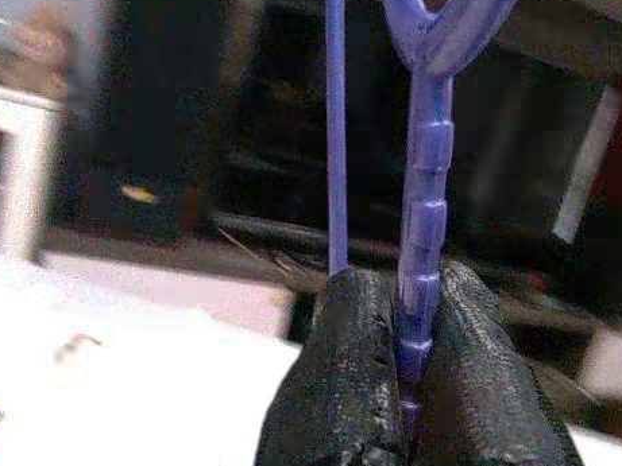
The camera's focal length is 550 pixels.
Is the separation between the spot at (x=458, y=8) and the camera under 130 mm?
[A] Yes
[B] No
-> A
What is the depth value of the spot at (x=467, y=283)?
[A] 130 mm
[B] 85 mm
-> B
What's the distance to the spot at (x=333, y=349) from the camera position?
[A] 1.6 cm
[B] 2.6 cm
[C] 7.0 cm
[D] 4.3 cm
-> C
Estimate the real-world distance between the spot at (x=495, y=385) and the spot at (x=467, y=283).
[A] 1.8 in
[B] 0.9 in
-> B
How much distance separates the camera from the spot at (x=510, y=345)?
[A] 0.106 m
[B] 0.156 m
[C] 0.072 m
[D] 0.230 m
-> C
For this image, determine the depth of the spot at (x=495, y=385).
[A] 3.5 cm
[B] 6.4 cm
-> B
